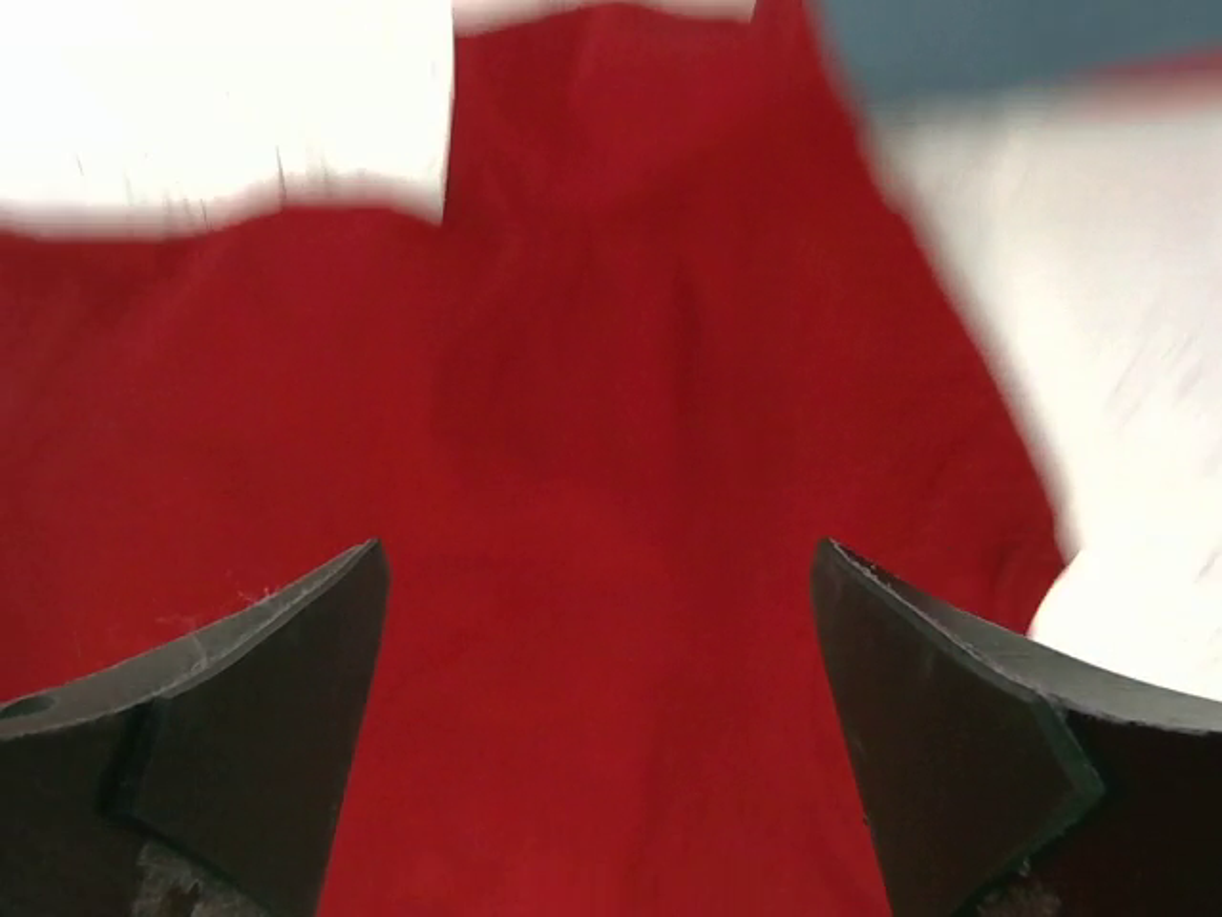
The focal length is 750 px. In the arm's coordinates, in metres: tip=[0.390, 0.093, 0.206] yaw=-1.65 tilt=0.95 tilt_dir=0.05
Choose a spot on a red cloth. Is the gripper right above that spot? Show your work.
Red cloth: pixel (669, 358)
Where the gripper would land: (676, 535)
Gap right in the image ~ -0.002 m
Gap up in the image ~ 0.080 m
Image right, in the arm's axes = (cos(yaw), sin(yaw)) = (cos(-1.65), sin(-1.65)) = (-0.079, -0.997)
Image up, in the arm's axes = (-sin(yaw), cos(yaw)) = (0.997, -0.079)
Move = gap right * image right + gap up * image up = -0.002 * (-0.079, -0.997) + 0.080 * (0.997, -0.079) = (0.080, -0.004) m
Goal = tip + move = (0.390, 0.093) + (0.080, -0.004) = (0.470, 0.089) m
Distance to move = sqrt(0.080**2 + (-0.004)**2) = 0.080 m
Lined up (within 0.02 m)? 0.080 >= 0.02, so no
